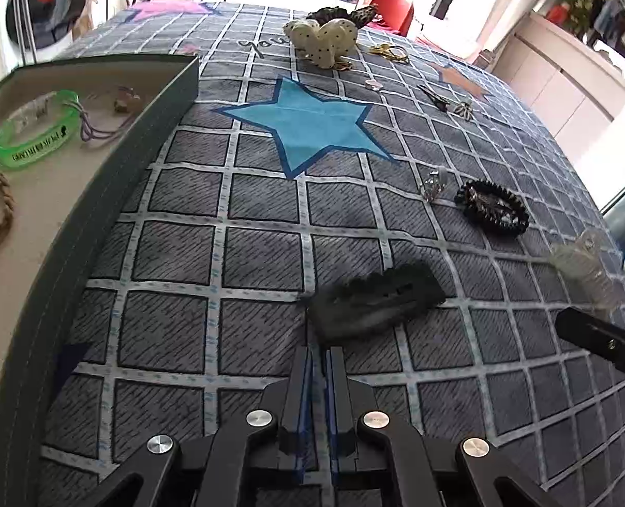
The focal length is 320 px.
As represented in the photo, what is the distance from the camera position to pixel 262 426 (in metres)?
0.074

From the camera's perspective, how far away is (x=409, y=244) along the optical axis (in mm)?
177

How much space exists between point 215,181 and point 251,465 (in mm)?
148

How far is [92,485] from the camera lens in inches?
2.94

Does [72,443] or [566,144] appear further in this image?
[566,144]

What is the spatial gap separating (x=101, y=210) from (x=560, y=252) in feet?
1.039

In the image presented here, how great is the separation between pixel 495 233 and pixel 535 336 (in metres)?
0.081

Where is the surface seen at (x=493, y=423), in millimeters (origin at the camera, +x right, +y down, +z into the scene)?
(93, 85, 127)

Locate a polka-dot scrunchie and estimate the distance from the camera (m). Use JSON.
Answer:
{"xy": [323, 41], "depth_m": 0.267}

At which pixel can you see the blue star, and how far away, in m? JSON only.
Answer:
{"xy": [307, 121], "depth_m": 0.225}

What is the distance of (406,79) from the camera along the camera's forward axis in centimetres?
33.6

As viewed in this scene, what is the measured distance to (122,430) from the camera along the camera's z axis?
93 millimetres

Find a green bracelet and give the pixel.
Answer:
(38, 131)

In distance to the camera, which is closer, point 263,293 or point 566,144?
point 263,293

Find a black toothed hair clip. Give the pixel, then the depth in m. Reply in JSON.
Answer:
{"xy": [377, 302], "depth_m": 0.148}

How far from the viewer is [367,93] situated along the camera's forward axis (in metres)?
0.277

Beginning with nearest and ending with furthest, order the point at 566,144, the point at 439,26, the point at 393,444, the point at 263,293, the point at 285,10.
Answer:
the point at 393,444 → the point at 263,293 → the point at 285,10 → the point at 566,144 → the point at 439,26

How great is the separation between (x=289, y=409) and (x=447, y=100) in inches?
15.13

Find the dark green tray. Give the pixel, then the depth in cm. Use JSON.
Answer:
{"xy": [110, 211], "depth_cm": 13.3}

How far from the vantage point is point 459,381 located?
0.137 meters

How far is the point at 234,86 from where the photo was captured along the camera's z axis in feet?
0.770

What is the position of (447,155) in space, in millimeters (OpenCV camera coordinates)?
(116, -86, 251)
